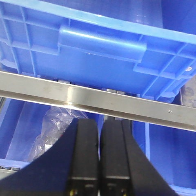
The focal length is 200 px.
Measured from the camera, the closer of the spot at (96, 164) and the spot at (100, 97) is the spot at (96, 164).
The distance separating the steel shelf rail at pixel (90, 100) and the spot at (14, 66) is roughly 5.6 inches.
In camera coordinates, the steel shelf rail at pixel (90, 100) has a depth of 14.7 inches.
